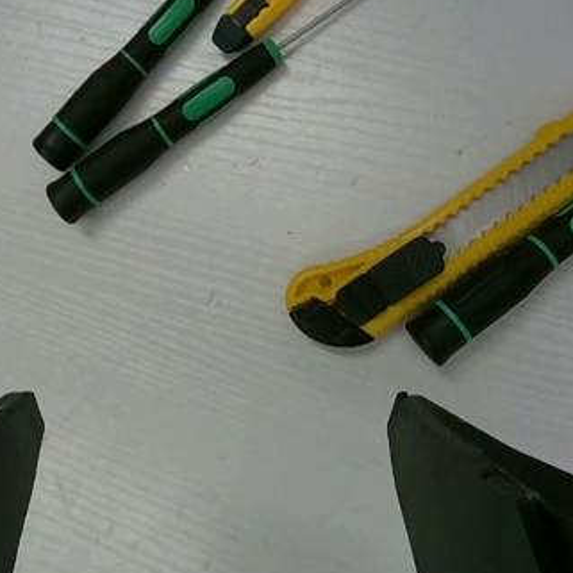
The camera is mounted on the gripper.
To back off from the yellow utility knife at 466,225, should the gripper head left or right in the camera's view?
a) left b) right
a) left
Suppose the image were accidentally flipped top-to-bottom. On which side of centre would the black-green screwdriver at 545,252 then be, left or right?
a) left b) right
b) right
